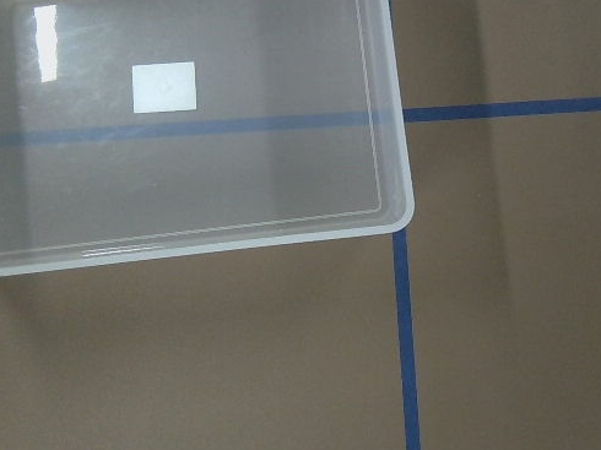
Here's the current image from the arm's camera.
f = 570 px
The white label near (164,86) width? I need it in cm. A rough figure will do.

5 centimeters

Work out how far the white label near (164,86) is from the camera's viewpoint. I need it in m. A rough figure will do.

0.41 meters

